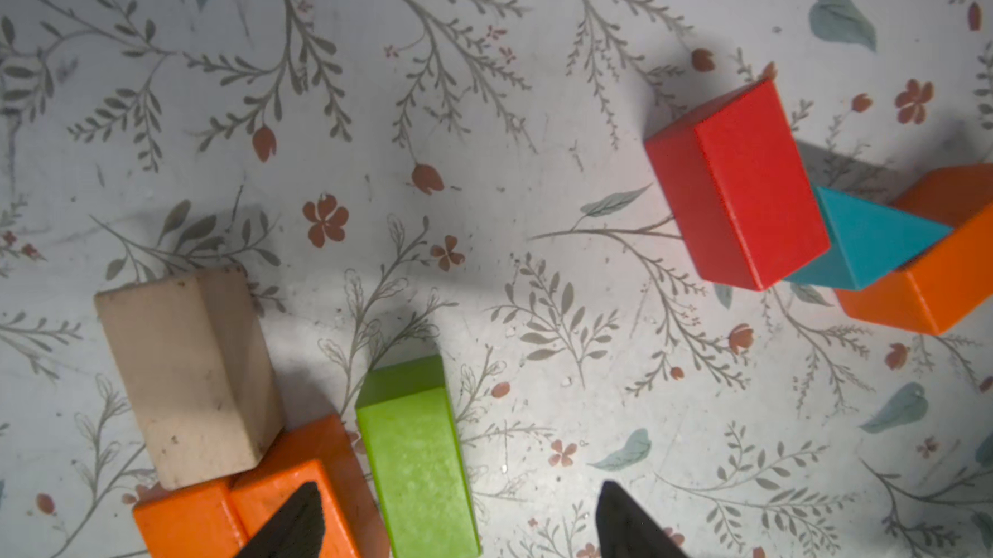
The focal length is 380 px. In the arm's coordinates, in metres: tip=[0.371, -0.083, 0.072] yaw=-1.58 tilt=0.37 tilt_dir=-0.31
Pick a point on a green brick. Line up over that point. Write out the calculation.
Green brick: pixel (414, 462)
Going straight down, the gripper lands at: (448, 444)
Offset right in the image: about -0.011 m
Offset up in the image: about -0.006 m
Image right, in the arm's axes = (cos(yaw), sin(yaw)) = (cos(-1.58), sin(-1.58)) = (-0.009, -1.000)
Image up, in the arm's axes = (-sin(yaw), cos(yaw)) = (1.000, -0.009)
Move = offset right * image right + offset up * image up = -0.011 * (-0.009, -1.000) + (-0.006) * (1.000, -0.009) = (-0.006, 0.011) m
Target = tip + move = (0.371, -0.083) + (-0.006, 0.011) = (0.365, -0.072) m
Length of the move = sqrt((-0.006)^2 + 0.011^2) = 0.013 m
Lined up before the move (within 0.02 m)? 0.013 < 0.02, so yes
